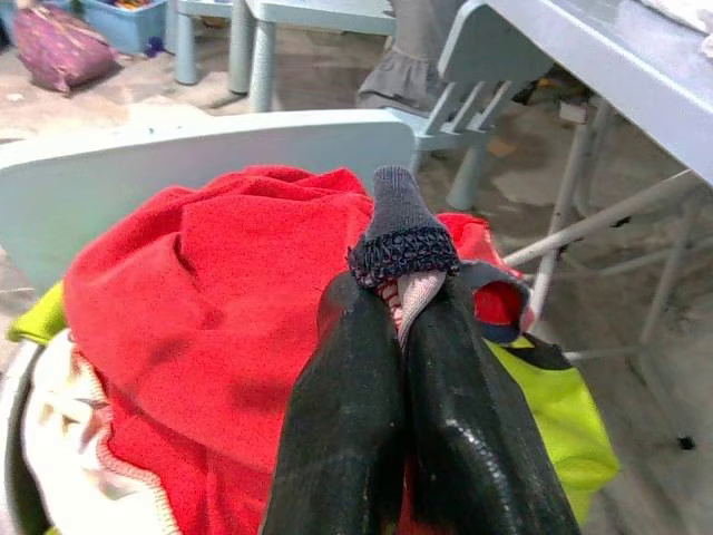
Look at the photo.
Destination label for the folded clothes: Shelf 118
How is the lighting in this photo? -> The scene is brightly lit, with some washed-out areas on the floor and furniture.
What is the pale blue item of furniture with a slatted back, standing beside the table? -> A chair
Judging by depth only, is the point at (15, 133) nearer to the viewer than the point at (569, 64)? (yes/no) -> No
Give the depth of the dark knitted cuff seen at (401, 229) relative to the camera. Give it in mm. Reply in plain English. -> Relative to the camera, the dark knitted cuff seen at (401, 229) sits at a depth of 78 millimeters.
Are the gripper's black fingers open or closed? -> Closed, pinching some fabric
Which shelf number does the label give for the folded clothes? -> The label says the folded clothes go on shelf 118.
